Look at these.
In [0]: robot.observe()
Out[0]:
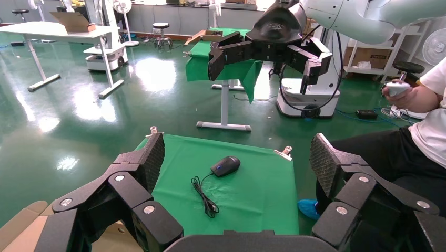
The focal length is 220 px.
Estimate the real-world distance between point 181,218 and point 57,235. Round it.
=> 64 centimetres
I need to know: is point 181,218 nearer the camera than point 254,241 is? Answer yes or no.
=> no
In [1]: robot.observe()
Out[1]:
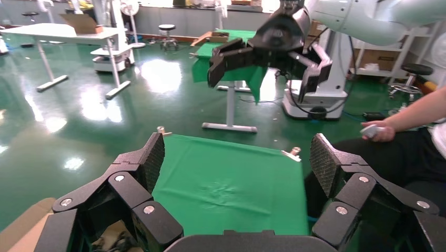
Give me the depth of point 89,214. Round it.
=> 10 centimetres
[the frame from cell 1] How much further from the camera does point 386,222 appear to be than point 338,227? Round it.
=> 2 centimetres
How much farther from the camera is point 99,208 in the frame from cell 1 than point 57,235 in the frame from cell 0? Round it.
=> 2 centimetres
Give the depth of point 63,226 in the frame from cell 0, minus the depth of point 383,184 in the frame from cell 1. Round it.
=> -2 centimetres
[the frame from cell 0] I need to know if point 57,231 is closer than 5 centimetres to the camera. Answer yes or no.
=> no
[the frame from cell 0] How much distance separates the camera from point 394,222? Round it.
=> 10 centimetres
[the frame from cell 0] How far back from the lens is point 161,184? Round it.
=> 76 centimetres
